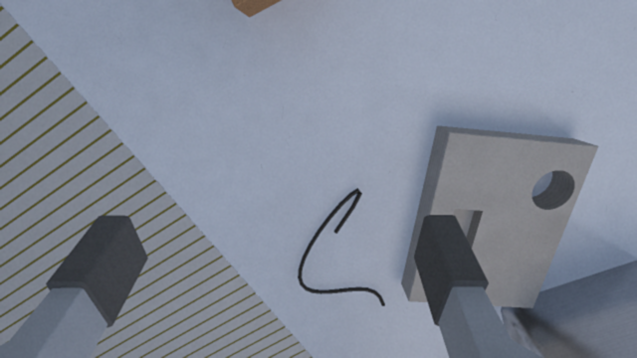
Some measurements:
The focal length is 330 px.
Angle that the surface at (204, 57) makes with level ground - 0°
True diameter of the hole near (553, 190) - 3.3 cm
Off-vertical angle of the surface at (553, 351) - 0°
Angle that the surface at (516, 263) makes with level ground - 0°
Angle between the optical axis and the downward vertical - 21°
